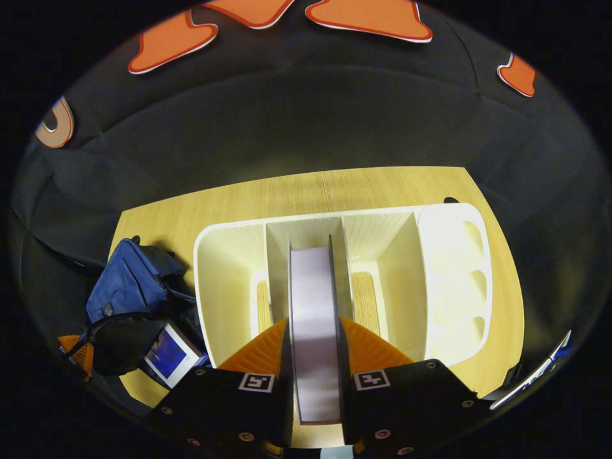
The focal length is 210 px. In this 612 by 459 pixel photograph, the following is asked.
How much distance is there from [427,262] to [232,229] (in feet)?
0.676

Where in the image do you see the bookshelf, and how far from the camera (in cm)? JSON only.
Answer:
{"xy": [231, 280], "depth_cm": 28.4}

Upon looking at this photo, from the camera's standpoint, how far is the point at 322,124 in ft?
0.947

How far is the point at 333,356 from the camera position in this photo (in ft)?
0.315

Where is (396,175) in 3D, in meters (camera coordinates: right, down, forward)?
(0.211, -0.145, 0.431)

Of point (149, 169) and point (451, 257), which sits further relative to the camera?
point (149, 169)

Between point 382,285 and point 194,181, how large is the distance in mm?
466

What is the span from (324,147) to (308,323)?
339mm

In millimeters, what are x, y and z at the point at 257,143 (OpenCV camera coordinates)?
(-84, -171, 320)

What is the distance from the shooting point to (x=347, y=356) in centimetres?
8.6

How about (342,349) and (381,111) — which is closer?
(342,349)

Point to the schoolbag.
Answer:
[131,280]

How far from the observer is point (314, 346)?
10.0cm

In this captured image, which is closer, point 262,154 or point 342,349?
point 342,349

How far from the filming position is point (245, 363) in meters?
0.078

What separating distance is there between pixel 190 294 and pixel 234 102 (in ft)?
1.289

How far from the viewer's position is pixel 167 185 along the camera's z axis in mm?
398

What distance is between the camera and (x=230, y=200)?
1.469ft

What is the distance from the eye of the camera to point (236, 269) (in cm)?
29.4
